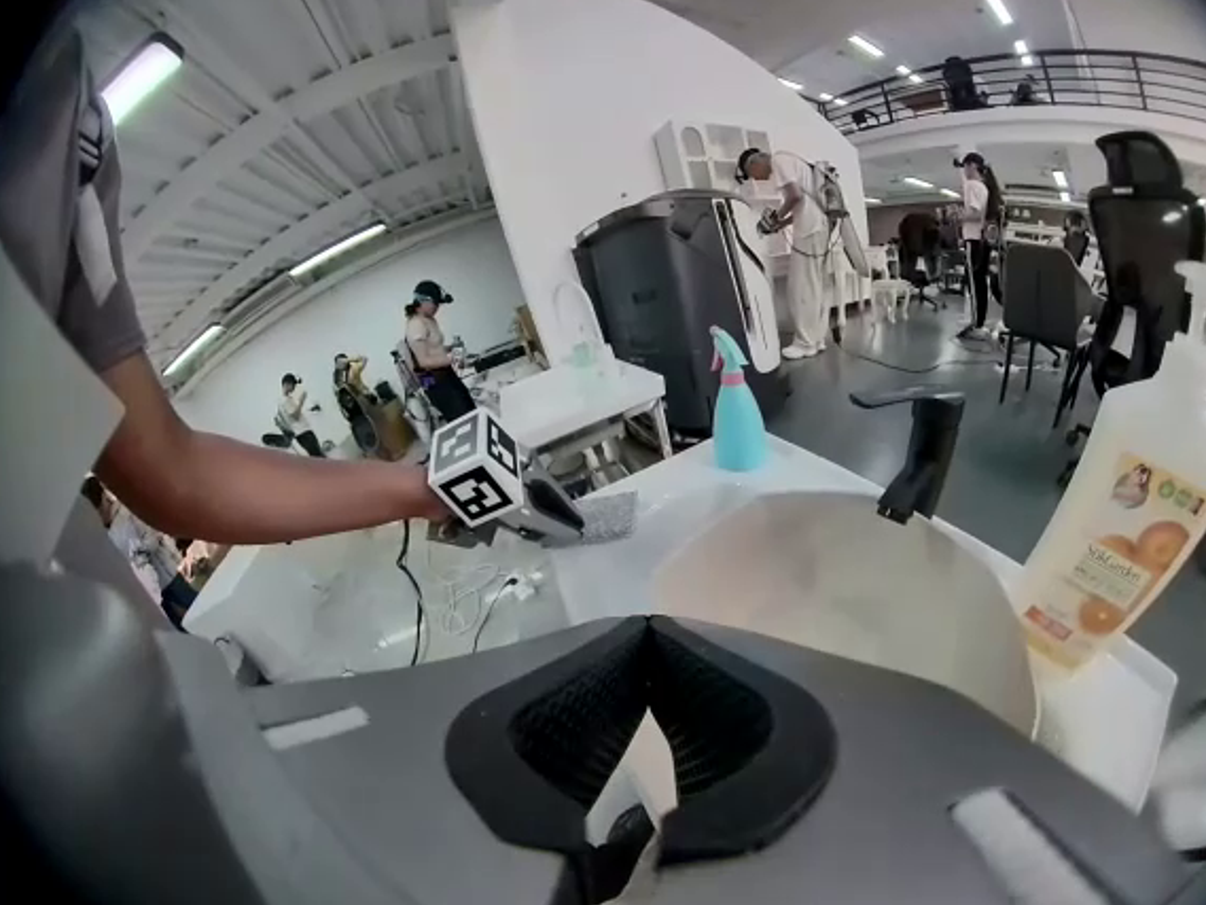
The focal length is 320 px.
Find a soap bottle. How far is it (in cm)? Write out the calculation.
Pixel: (738, 422)
Edges: (737, 346), (740, 471)
Span in pixels = √((740 - 737)² + (471 - 346)²) = 125 px
Physical span ≈ 18.7 cm
Depth = focal length · physical span / span in pixels = 320 · 18.7 / 125 = 47.9 cm
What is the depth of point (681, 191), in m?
0.989
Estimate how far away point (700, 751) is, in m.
0.074
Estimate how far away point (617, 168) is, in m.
1.750
